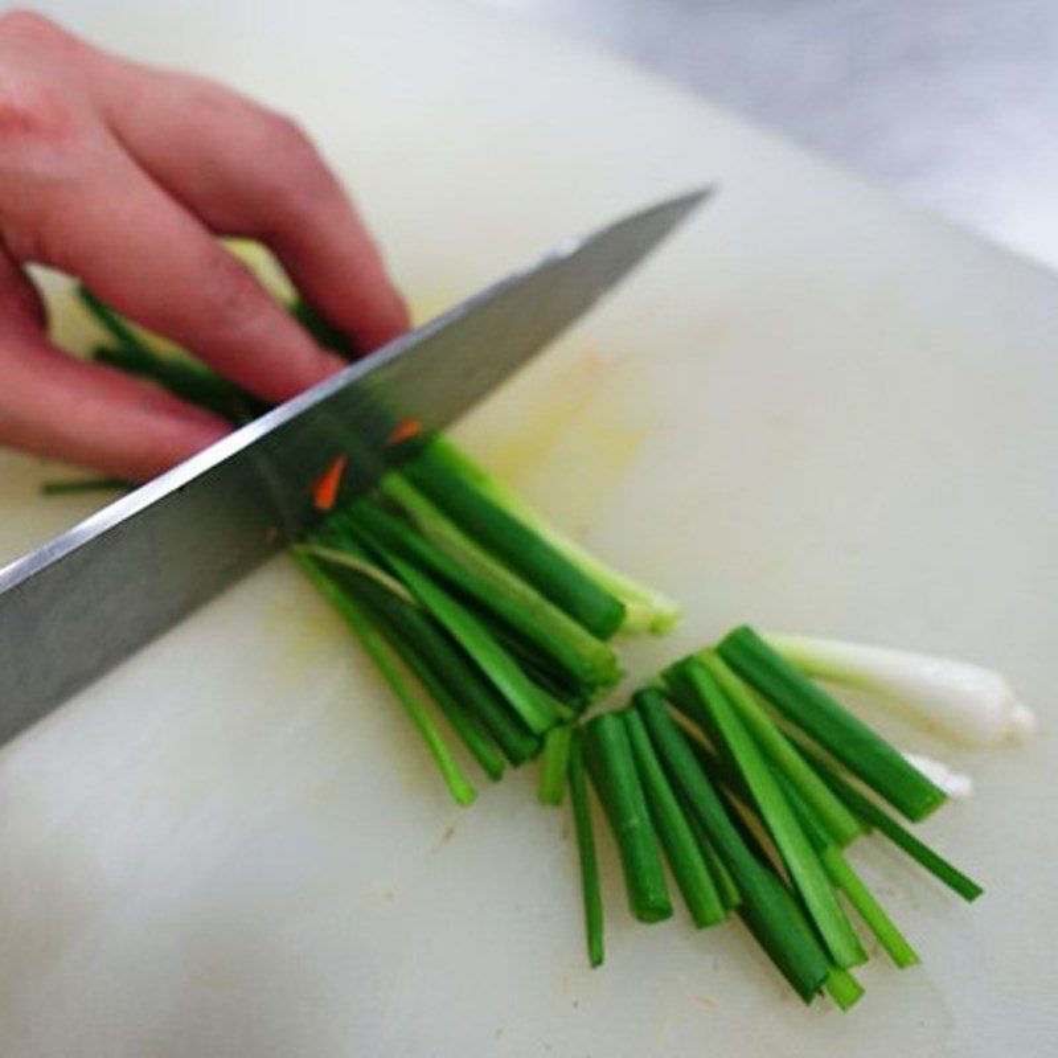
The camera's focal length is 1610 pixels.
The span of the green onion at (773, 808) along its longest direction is 0.05 metres.
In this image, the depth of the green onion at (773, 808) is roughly 0.24 metres.
